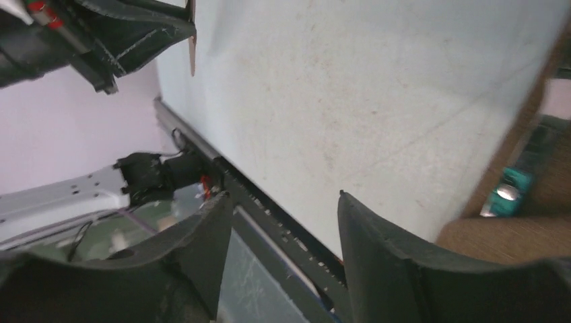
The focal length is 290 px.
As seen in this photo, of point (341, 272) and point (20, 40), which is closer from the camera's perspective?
point (20, 40)

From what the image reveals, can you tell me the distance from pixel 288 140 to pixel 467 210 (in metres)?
0.193

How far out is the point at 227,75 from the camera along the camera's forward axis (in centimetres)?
39.9

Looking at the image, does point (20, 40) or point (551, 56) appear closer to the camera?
point (551, 56)

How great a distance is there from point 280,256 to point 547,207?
0.337 metres

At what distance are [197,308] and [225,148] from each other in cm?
40.3

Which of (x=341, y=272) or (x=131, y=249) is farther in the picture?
(x=341, y=272)

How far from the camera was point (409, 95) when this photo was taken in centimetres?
19.6

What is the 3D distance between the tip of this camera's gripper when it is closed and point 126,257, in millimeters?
90

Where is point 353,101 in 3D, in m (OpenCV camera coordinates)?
(0.053, -0.049, 0.237)

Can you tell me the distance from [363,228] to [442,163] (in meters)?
0.124

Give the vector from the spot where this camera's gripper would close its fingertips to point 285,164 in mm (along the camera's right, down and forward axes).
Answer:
(-1, -13, 196)

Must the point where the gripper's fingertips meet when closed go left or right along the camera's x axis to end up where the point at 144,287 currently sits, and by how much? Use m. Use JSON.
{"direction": "left", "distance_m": 0.026}

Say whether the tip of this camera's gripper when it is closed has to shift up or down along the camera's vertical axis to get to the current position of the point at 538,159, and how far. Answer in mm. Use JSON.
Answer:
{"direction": "up", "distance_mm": 18}

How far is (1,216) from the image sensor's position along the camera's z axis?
37.9 cm

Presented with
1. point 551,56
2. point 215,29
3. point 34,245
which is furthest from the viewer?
point 34,245

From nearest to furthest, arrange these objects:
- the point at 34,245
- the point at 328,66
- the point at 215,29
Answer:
the point at 328,66 < the point at 215,29 < the point at 34,245

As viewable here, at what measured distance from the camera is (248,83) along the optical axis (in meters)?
0.359

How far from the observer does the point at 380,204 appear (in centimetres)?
24.4

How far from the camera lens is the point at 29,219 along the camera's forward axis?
393 mm

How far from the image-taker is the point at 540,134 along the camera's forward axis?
134 mm

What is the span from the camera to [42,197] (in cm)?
41.0

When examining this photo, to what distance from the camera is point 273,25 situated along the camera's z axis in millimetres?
289

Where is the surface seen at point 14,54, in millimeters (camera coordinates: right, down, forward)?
(-197, -78, 208)

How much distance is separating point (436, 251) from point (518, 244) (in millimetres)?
98

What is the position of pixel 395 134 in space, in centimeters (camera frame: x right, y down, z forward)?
(7.9, -2.0, 21.4)

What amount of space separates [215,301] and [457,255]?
87 millimetres
